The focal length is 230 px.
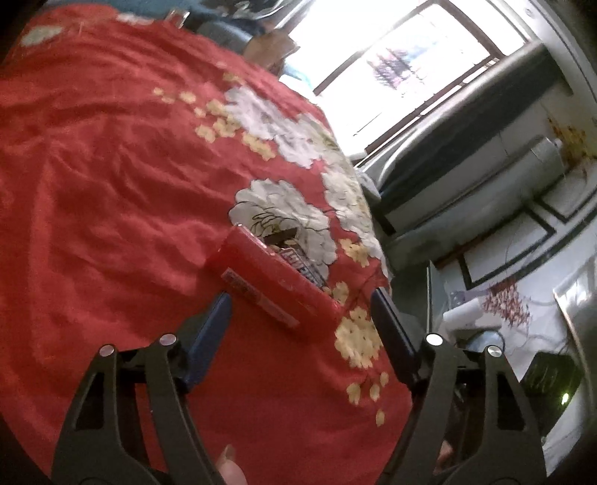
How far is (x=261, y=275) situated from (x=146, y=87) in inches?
8.46

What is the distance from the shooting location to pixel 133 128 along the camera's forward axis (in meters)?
0.127

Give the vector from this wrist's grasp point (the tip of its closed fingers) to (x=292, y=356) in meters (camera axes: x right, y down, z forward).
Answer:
(-0.004, 0.045, 0.009)

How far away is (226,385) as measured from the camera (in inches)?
4.01

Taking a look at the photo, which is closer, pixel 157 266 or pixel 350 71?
pixel 157 266

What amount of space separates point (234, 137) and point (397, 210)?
196.9 cm

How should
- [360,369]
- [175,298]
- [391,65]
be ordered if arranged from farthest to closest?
[391,65], [360,369], [175,298]

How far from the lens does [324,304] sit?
14.6 centimetres

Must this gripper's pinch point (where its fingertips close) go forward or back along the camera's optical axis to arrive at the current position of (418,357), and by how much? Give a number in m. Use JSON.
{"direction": "back", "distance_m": 0.067}

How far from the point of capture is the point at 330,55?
1763mm

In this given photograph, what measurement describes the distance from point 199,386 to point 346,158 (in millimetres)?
424

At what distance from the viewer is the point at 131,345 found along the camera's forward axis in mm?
80

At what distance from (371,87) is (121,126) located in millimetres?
2316

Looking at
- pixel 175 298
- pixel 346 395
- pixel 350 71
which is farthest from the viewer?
pixel 350 71

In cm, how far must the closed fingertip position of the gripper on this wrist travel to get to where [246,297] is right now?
3.4

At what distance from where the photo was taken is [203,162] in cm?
16.9

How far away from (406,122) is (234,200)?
2140 millimetres

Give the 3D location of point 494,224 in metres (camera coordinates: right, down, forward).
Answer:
(1.527, -0.101, 1.305)

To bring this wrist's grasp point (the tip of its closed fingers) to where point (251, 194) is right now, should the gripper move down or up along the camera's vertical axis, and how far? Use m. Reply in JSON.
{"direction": "up", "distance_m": 0.072}

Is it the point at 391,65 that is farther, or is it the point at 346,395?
the point at 391,65

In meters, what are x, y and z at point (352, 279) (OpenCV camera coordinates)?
(0.055, 0.043, 0.227)

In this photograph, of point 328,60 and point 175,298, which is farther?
point 328,60

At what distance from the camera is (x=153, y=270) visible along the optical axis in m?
0.107

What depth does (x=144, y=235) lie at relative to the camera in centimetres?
11.3

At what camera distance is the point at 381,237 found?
1.938 metres

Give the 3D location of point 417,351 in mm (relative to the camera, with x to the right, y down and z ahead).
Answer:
(42, 40, 66)

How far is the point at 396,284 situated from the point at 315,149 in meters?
1.127
